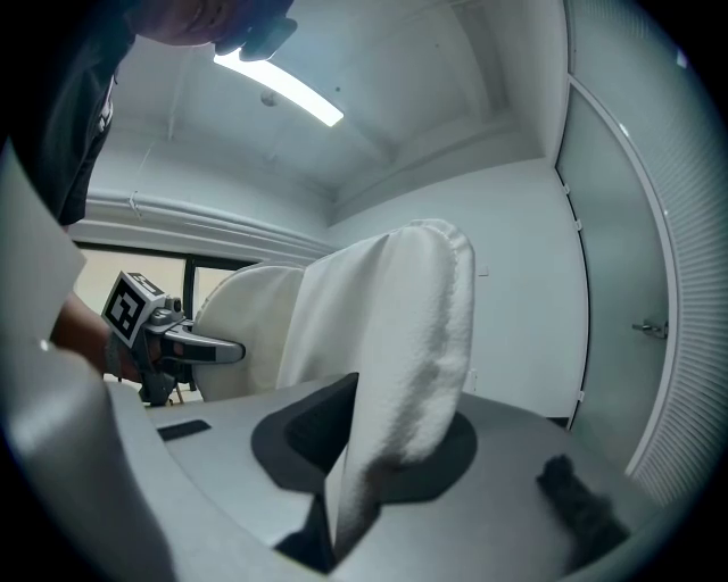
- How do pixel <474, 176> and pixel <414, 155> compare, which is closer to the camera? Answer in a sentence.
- Pixel <474, 176> is closer to the camera.
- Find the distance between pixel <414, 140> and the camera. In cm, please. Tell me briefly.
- Around 208 cm.
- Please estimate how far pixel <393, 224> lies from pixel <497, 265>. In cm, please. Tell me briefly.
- Around 135 cm.
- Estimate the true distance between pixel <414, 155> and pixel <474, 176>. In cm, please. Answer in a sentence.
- I'd say 104 cm.
